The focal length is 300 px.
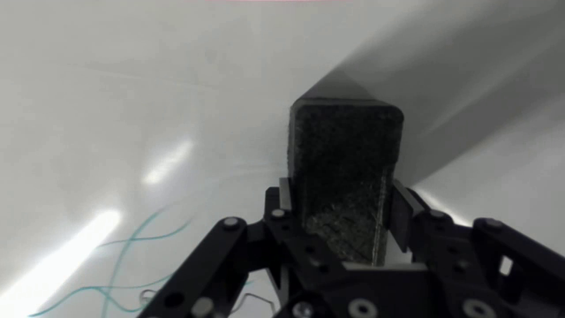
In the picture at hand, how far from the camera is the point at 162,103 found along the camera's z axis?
0.504ft

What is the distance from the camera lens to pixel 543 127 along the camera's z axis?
0.16 meters

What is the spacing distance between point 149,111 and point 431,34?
0.15 metres

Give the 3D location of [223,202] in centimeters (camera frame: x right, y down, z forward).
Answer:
(-3.1, 2.5, 17.1)

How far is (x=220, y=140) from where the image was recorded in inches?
6.33

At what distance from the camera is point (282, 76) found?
0.15 meters

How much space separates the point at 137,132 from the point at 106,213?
2.05 inches

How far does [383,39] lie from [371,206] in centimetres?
8.2

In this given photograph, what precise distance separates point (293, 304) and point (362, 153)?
8.0 centimetres

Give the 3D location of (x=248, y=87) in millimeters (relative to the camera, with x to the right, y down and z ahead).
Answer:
(-15, -36, 154)

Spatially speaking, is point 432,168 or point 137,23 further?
point 432,168

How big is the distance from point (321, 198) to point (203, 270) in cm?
6.8

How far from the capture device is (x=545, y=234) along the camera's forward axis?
176 mm

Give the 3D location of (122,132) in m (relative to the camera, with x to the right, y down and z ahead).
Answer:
(-0.081, -0.014, 0.157)

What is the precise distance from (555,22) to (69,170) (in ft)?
0.85

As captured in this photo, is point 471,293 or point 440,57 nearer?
point 471,293

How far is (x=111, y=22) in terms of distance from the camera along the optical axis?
0.14 meters

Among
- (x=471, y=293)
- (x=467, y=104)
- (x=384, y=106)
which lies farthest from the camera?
(x=467, y=104)

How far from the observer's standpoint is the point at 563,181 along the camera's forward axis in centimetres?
16.7

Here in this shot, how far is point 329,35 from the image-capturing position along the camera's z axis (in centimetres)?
14.8

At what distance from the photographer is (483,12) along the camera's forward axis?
0.477 feet

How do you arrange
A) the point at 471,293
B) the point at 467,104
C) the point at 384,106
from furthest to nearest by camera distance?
the point at 467,104, the point at 384,106, the point at 471,293

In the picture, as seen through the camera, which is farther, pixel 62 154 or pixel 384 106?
pixel 62 154
